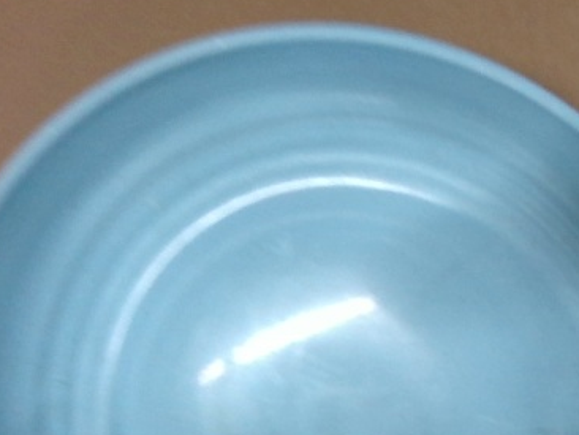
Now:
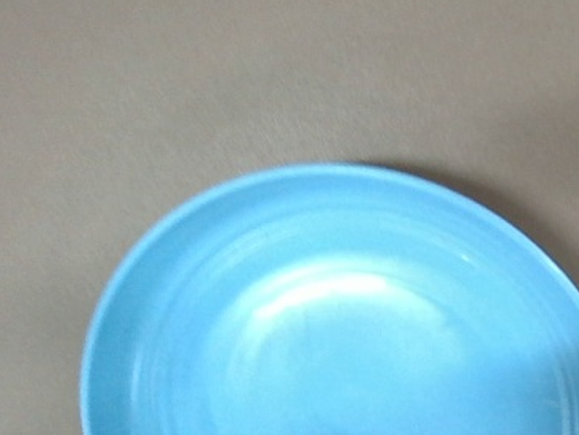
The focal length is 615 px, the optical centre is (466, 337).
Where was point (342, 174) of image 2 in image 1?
[281, 44]
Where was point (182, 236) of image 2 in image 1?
[66, 177]
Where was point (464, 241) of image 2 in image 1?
[463, 137]
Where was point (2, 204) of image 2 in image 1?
out of view
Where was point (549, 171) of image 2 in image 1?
[568, 44]
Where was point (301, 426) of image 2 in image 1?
out of view
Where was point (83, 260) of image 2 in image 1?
out of view
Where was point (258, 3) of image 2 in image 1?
out of view
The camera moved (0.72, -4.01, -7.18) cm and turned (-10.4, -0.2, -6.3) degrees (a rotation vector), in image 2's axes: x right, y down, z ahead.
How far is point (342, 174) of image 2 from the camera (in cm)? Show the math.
Match in image 1: (281, 44)
Lens distortion: small
Corrected for the turn = (281, 44) rotated by (10.4, 0.2, 6.3) degrees = (306, -129)
Disparity in y = -129 - 174 = -303 px
Pixels from centre = -129 - 337 = -466 px
Depth = (focal length * move down - pixels from centre * move ahead) / disparity = (615 * (-4.01) - (-466) * (-7.18)) / (-303) = (-2466.15 - 3345.88) / (-303) = -5812.03 / (-303) = 19.2 cm
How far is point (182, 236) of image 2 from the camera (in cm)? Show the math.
Match in image 1: (66, 177)
Lens distortion: small
Corrected for the turn = (66, 177) rotated by (10.4, 0.2, 6.3) degrees = (67, 4)
Disparity in y = 4 - 236 = -232 px
Pixels from centre = 4 - 337 = -333 px
Depth = (focal length * move down - pixels from centre * move ahead) / disparity = (615 * (-4.01) - (-333) * (-7.18)) / (-232) = (-2466.15 - 2390.94) / (-232) = -4857.09 / (-232) = 20.9 cm
